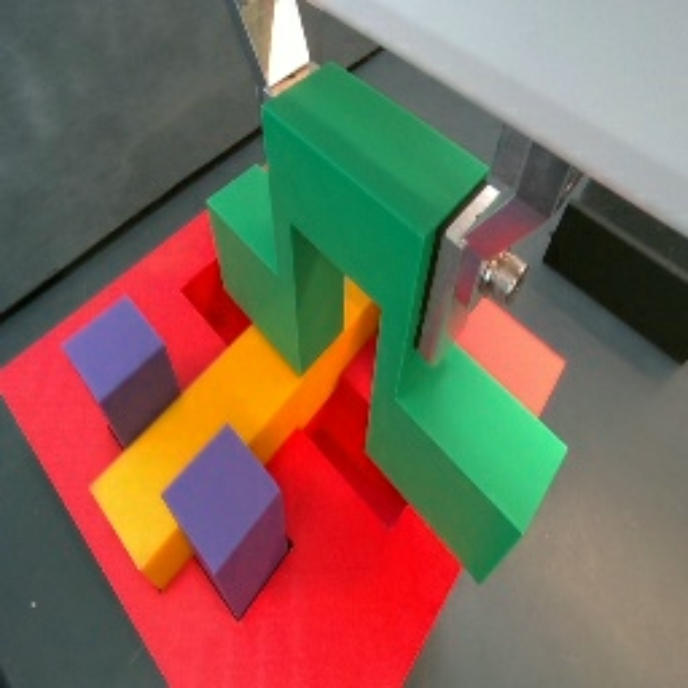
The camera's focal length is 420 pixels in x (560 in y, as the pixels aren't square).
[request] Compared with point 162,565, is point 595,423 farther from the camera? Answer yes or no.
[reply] Yes
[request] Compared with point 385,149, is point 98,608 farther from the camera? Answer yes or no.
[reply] Yes
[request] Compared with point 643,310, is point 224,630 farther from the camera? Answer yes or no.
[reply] No
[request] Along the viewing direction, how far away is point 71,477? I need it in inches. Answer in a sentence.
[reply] From where the picture was taken, point 71,477 is about 8.0 in away.
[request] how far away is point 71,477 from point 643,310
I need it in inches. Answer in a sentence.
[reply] Point 643,310 and point 71,477 are 15.4 in apart.
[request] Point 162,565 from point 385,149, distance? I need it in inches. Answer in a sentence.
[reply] The Euclidean distance from point 162,565 to point 385,149 measures 5.9 in.
